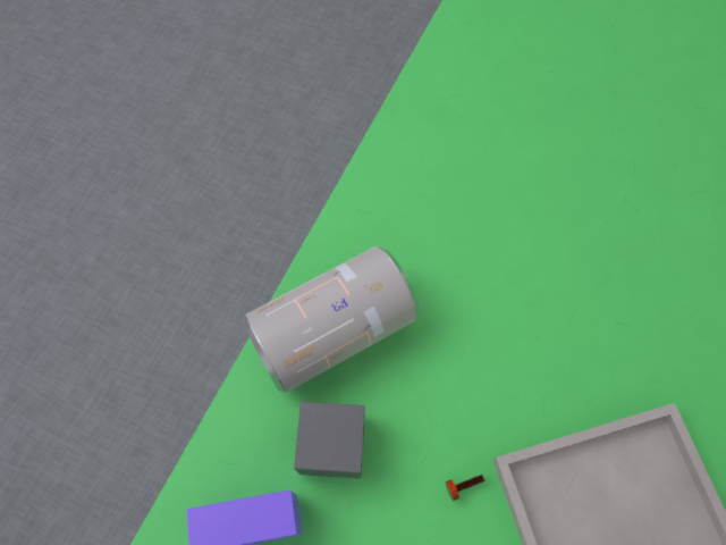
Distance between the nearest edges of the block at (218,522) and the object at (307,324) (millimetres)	70
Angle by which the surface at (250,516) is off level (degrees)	0
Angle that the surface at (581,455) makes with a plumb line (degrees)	90
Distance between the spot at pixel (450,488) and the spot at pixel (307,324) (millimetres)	158
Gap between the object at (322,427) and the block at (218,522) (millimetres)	14
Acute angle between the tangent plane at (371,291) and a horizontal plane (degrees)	12
